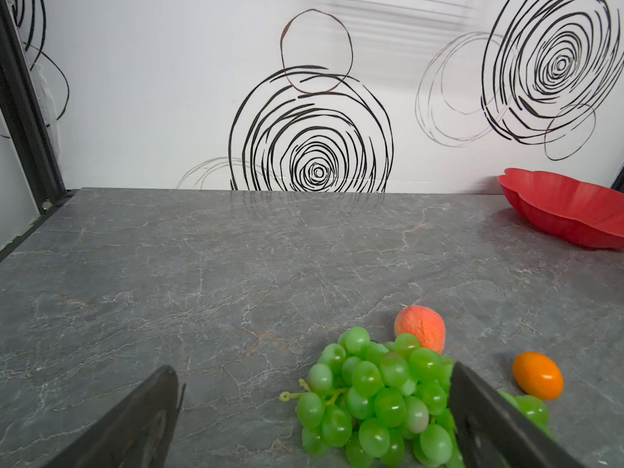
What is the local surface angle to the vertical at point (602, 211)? 46 deg
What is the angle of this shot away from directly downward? 57 deg
